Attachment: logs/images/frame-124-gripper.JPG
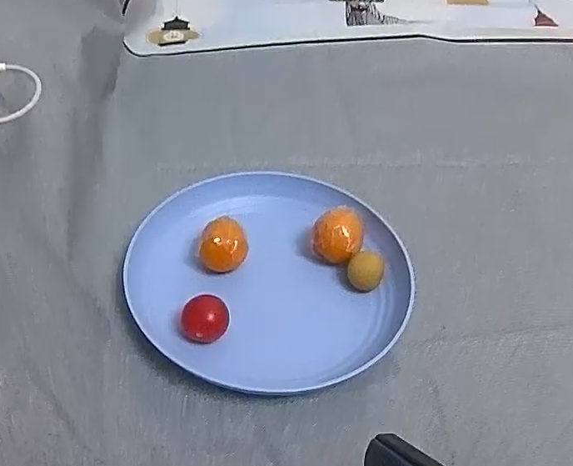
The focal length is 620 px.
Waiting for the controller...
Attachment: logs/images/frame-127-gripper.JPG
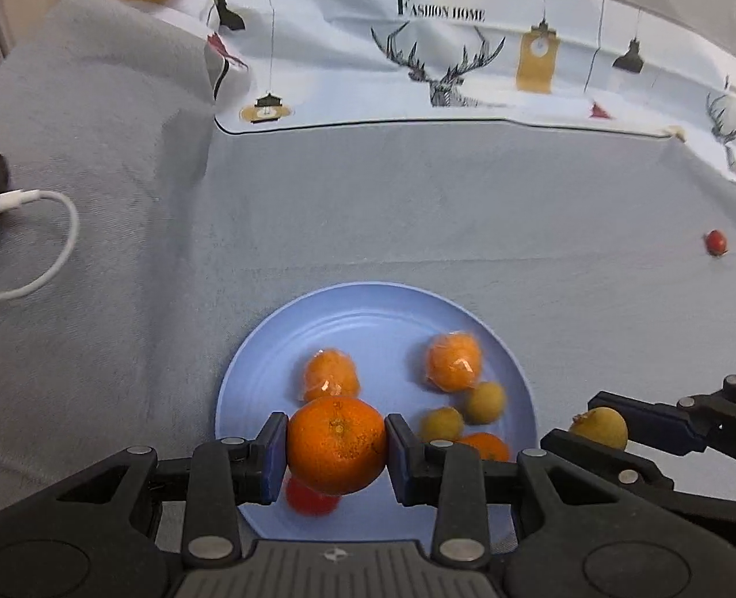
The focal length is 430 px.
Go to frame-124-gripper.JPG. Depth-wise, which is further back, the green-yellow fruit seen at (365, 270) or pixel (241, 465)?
The green-yellow fruit seen at (365, 270)
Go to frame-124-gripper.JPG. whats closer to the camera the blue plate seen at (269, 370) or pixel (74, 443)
Pixel (74, 443)
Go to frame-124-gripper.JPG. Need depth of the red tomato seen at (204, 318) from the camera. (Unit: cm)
About 39.2 cm
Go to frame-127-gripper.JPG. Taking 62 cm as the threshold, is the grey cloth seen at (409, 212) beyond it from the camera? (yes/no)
No
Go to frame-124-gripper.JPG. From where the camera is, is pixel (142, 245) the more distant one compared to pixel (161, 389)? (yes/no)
Yes
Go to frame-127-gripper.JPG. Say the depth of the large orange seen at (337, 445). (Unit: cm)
About 12.6 cm
